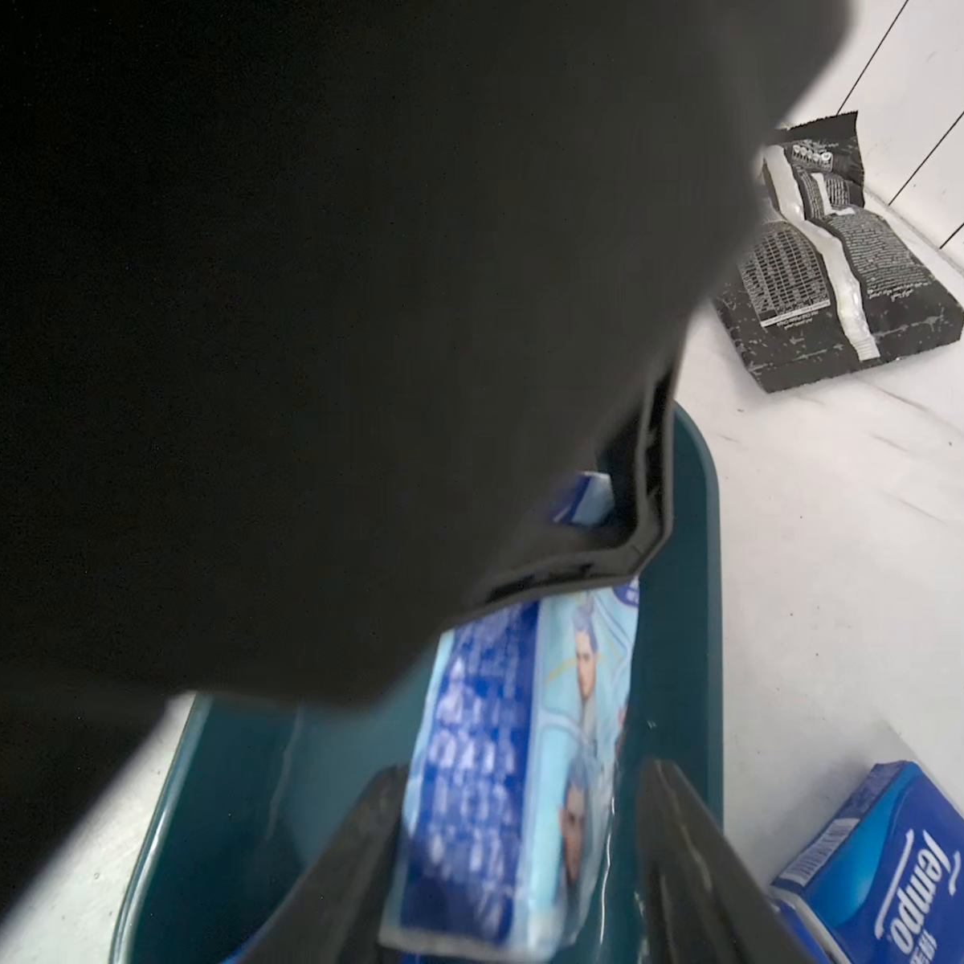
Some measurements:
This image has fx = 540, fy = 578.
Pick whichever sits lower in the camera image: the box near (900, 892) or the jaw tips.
The box near (900, 892) is lower in the camera image.
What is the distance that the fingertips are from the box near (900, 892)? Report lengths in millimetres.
My estimate: 191 mm.
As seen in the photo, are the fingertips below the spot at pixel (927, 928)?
No.
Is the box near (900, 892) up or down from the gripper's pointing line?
Move down.
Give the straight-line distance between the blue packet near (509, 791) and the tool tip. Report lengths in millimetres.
My estimate: 17 mm.
